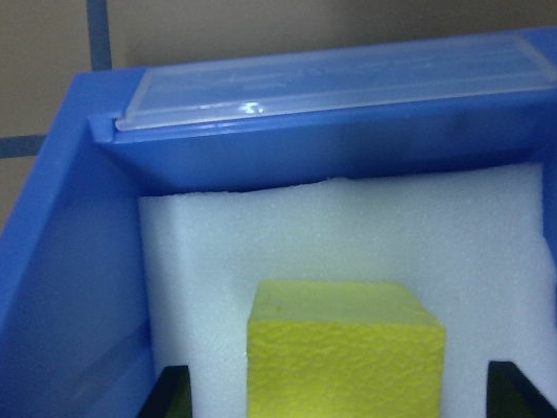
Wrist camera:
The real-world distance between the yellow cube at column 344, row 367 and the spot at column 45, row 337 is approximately 8.5 centimetres.
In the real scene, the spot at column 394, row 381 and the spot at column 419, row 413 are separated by 1.2 centimetres, point to point.
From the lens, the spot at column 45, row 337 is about 13.6 centimetres away.
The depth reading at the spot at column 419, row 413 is 14.2 centimetres.
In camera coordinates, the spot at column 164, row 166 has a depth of 19.0 centimetres.
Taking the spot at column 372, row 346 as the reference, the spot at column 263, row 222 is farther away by 6.4 centimetres.
